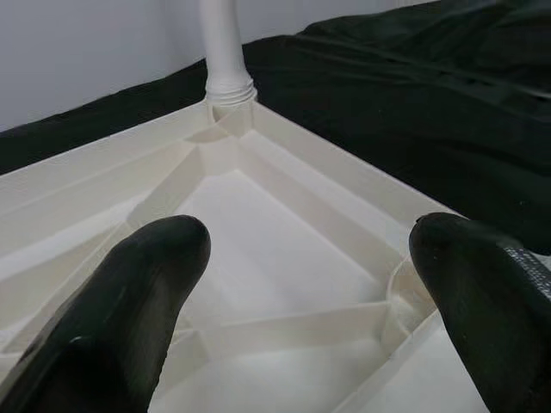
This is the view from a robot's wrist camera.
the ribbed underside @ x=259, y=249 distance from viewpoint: 26.4 cm.
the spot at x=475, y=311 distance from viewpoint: 7.4 cm.
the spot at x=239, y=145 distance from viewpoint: 33.7 cm.
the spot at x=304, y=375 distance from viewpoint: 18.4 cm.
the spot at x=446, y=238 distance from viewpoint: 8.2 cm.
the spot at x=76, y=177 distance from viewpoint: 29.0 cm.
